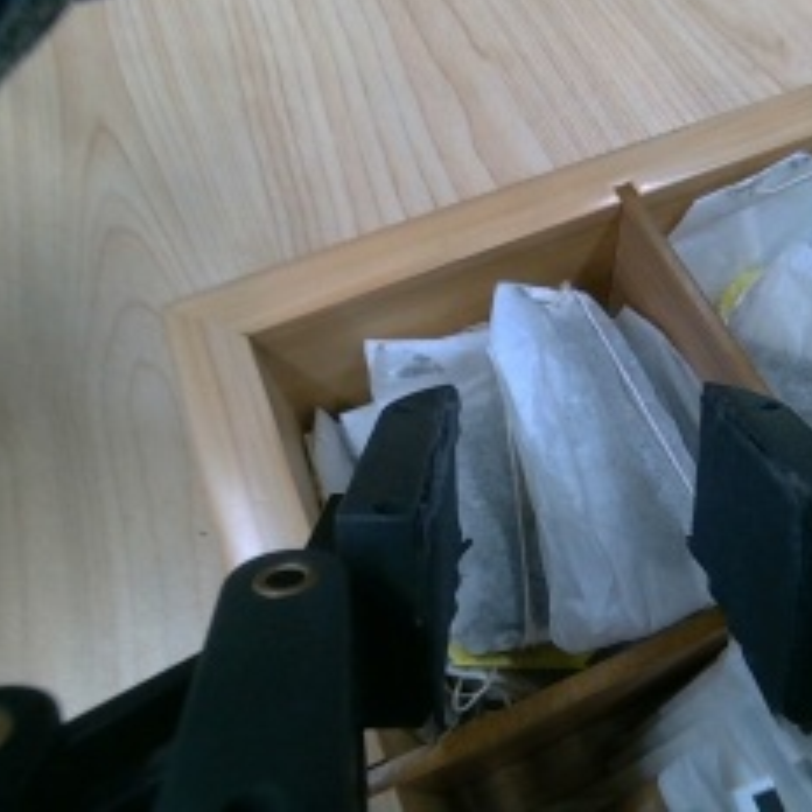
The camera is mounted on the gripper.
Question: the tea bag @ (603,456), width
(in cm) Digits only.
Answer: 2.6

